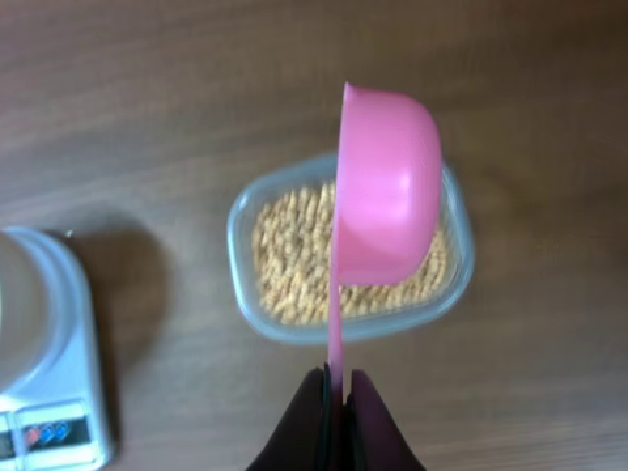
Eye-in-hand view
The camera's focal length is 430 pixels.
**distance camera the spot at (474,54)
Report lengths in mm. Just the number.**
347

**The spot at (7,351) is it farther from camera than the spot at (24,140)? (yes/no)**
No.

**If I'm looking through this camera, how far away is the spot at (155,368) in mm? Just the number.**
378

